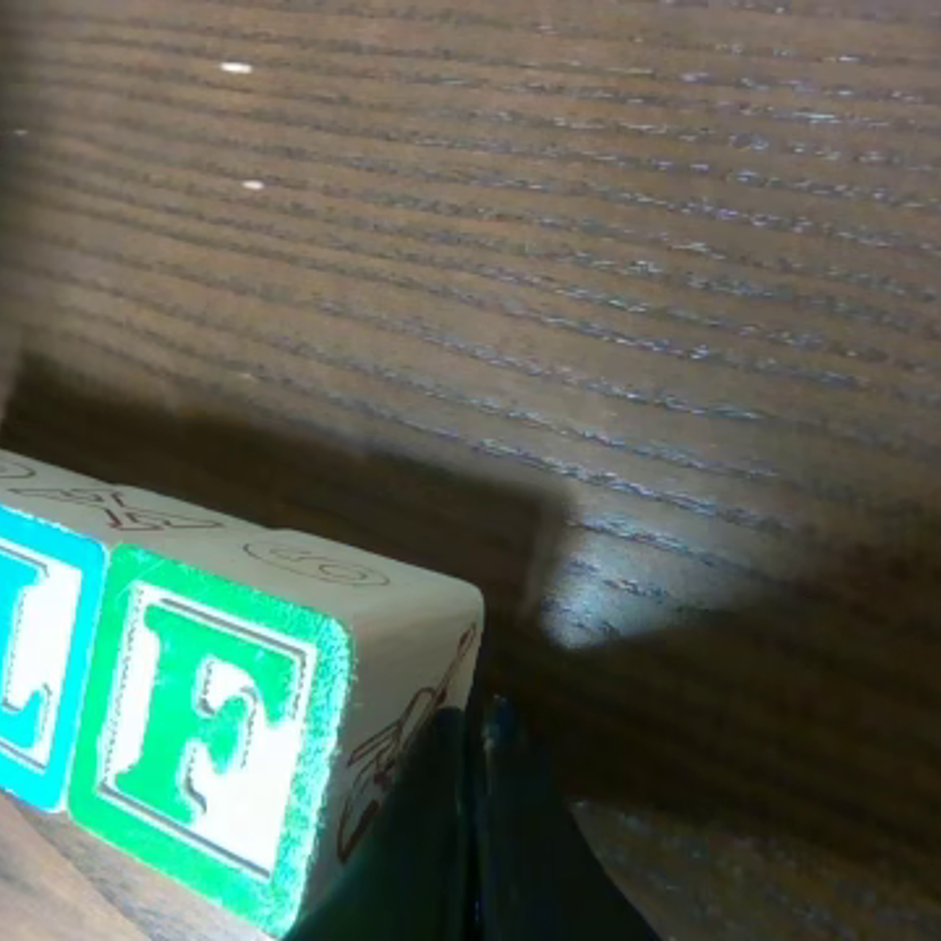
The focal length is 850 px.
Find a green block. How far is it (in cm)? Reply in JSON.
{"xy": [223, 665], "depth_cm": 7.9}
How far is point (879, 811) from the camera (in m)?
0.082
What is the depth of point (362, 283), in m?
0.109
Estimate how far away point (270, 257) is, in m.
0.115
